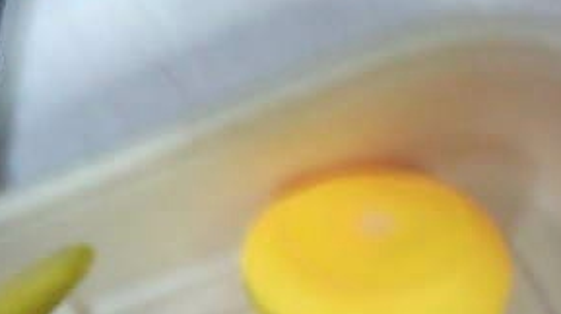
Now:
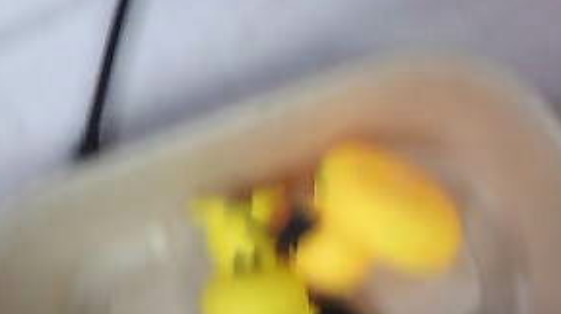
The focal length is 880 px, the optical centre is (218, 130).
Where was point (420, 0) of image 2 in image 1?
out of view
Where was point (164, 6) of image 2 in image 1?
out of view
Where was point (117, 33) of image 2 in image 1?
out of view
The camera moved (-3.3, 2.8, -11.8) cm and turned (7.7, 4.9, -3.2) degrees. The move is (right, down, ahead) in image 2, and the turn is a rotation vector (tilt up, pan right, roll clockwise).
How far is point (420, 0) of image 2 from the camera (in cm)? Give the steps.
In image 1: out of view, so can't triangulate
Depth by eye ≈ 31.7 cm
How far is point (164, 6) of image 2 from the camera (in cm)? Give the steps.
In image 1: out of view, so can't triangulate
Depth by eye ≈ 33.5 cm
